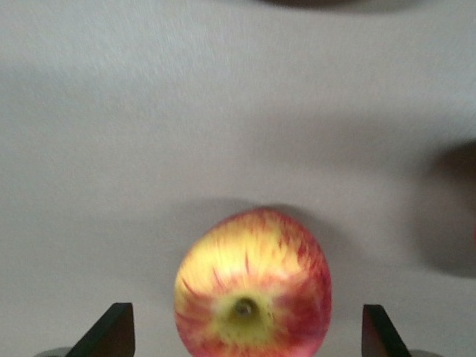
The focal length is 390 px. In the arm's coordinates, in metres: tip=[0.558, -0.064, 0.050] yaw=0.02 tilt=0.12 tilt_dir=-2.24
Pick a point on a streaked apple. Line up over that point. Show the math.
Streaked apple: at (252, 297)
Spot straight below the gripper: (247, 325)
Gap right in the image ~ 0.002 m
Gap up in the image ~ 0.014 m
Image right, in the arm's axes = (cos(yaw), sin(yaw)) = (cos(0.02), sin(0.02)) = (1.000, 0.020)
Image up, in the arm's axes = (-sin(yaw), cos(yaw)) = (-0.020, 1.000)
Move = gap right * image right + gap up * image up = 0.002 * (1.000, 0.020) + 0.014 * (-0.020, 1.000) = (0.002, 0.014) m
New position = tip + move = (0.558, -0.064) + (0.002, 0.014) = (0.560, -0.050) m
Distance to move = sqrt(0.002**2 + 0.014**2) = 0.014 m
Lined up to begin with (within 0.02 m)? 0.014 < 0.02, so yes
